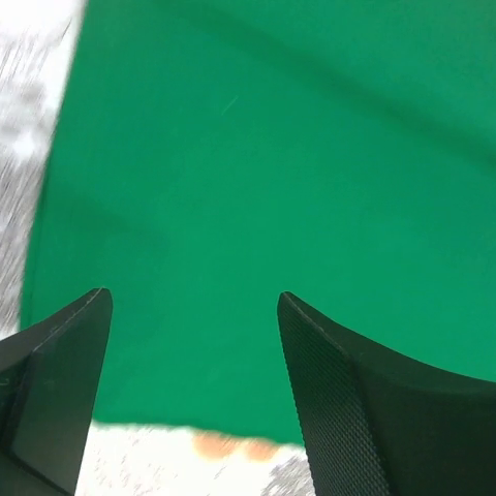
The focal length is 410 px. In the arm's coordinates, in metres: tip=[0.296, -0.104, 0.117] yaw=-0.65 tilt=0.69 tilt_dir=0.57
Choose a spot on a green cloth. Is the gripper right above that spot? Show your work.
Green cloth: pixel (330, 152)
Going straight down, the gripper lands at: (146, 243)
Error right in the picture: about 0.117 m
Error up in the picture: about 0.055 m
Picture right, in the arm's axes = (cos(yaw), sin(yaw)) = (cos(-0.65), sin(-0.65)) = (0.796, -0.605)
Picture up, in the arm's axes = (-sin(yaw), cos(yaw)) = (0.605, 0.796)
Move = error right * picture right + error up * picture up = 0.117 * (0.796, -0.605) + 0.055 * (0.605, 0.796) = (0.126, -0.027) m
New position = tip + move = (0.296, -0.104) + (0.126, -0.027) = (0.422, -0.131) m
Length of the move = sqrt(0.126^2 + (-0.027)^2) = 0.129 m
Lined up (within 0.02 m)? 0.129 >= 0.02, so no
